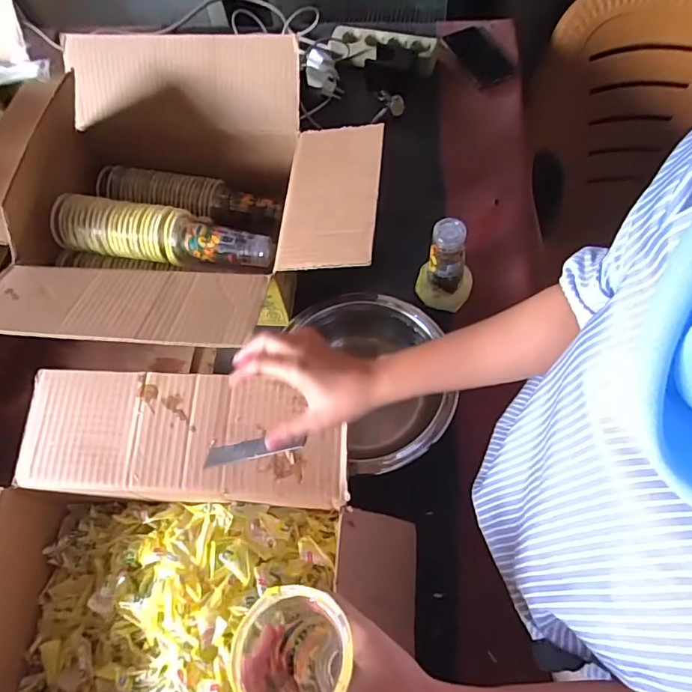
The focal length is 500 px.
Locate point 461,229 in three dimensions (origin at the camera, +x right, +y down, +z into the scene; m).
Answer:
(0.138, -0.139, 0.595)

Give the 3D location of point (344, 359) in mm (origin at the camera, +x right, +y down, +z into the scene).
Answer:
(-1, 11, 427)

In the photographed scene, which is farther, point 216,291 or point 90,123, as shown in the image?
point 90,123

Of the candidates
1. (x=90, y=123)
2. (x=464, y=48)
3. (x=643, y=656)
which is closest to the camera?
(x=643, y=656)

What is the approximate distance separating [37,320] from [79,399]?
10.3 cm

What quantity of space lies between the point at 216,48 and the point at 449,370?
1.809 ft

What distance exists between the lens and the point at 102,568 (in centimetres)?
52.7

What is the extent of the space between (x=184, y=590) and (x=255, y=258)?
382mm

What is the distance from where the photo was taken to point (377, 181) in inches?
23.75

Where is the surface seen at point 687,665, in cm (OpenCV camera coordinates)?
(15.3, 14.3, 22.2)

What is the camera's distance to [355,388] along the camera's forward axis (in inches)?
16.31

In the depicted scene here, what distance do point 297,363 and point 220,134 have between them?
0.43 metres

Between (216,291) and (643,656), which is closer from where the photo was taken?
(643,656)

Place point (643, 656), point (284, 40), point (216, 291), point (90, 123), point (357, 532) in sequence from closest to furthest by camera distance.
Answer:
point (643, 656) < point (357, 532) < point (216, 291) < point (284, 40) < point (90, 123)

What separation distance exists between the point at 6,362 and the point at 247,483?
0.46 metres

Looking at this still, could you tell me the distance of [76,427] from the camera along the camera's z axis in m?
0.50

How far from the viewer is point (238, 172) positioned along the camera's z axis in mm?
754

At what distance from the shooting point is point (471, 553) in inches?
22.32

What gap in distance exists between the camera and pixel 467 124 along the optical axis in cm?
85.9

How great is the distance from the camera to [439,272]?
25.52 inches

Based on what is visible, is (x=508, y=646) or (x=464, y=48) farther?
(x=464, y=48)

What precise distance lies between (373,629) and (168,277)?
44.2 cm

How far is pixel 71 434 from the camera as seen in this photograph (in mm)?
502
